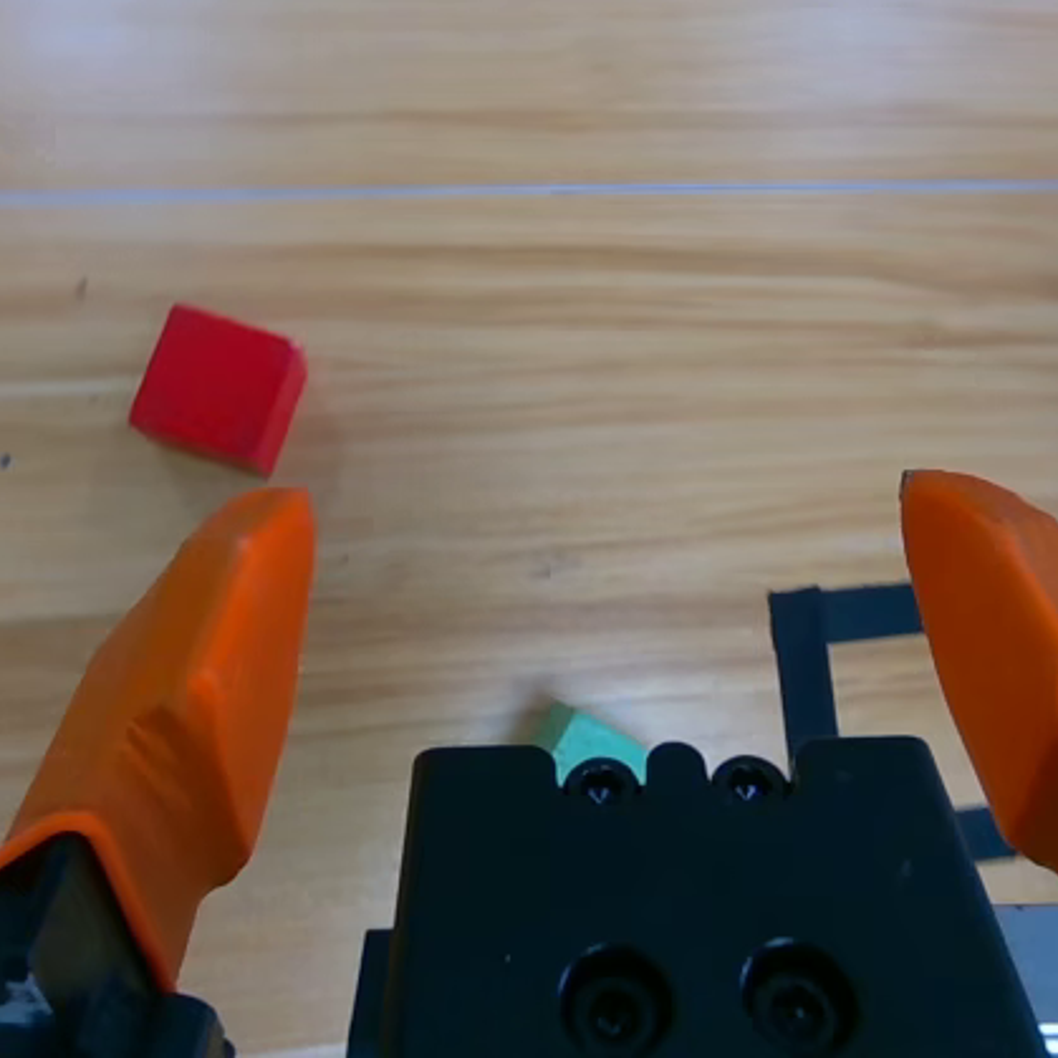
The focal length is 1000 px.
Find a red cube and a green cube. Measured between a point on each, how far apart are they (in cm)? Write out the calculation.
Red cube: pixel (215, 382), depth ≈ 29.9 cm
Green cube: pixel (587, 738), depth ≈ 30.9 cm
Difference in the image plane ≈ 15.7 cm
Depth difference = 30.9 - 29.9 = 1.0 cm
Total distance = √(difference in the image plane² + depth difference²) = √(15.7² + 1.0²) = 15.7 cm
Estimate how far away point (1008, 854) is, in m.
0.338
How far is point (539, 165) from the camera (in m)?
0.359
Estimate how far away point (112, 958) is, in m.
0.080
